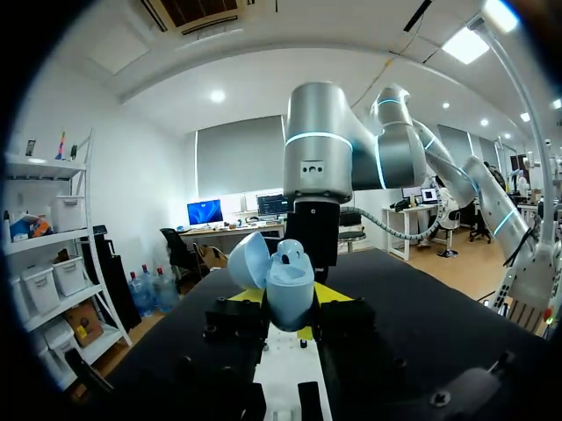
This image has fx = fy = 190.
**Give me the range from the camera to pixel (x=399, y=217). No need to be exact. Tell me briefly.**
Estimated at 8 ft.

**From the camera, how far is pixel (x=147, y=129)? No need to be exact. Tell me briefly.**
Maybe 6 ft.

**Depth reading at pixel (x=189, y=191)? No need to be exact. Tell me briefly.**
I'd estimate 9 ft.

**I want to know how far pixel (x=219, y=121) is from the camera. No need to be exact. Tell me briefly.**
About 9 ft.

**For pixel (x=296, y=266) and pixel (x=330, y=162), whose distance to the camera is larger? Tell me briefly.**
I'd go with pixel (x=330, y=162).

